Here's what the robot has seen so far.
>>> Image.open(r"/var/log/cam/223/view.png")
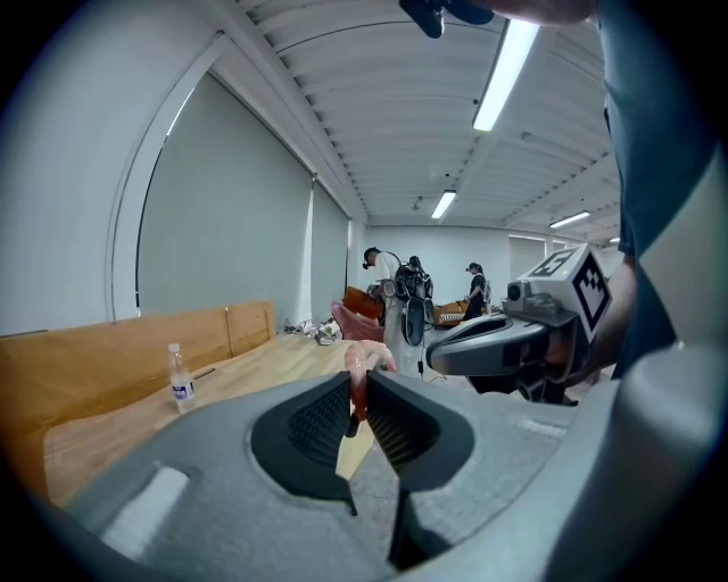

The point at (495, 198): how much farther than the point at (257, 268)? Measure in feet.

5.2 feet

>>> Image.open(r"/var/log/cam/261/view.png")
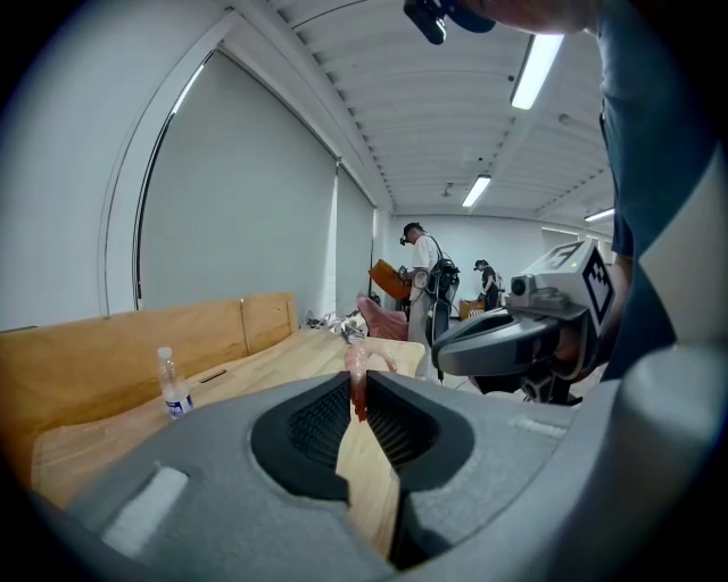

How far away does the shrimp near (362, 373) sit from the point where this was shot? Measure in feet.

0.3 feet

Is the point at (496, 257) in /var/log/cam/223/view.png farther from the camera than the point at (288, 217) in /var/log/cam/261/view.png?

yes

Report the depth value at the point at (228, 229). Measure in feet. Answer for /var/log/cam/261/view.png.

2.6 feet

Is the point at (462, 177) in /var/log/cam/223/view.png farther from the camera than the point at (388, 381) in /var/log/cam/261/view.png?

yes

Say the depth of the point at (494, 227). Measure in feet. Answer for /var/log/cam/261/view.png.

12.3 feet

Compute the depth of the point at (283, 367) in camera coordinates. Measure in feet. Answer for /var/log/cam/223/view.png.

2.4 feet

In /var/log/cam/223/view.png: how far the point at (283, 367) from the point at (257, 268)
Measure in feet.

3.1 feet

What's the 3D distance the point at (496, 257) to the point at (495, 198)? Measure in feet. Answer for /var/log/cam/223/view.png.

6.4 feet

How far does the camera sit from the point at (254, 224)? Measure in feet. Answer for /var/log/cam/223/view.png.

4.0 feet

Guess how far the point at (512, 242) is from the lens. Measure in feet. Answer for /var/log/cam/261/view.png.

11.8 feet

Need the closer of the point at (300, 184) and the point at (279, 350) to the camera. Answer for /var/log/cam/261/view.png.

the point at (279, 350)

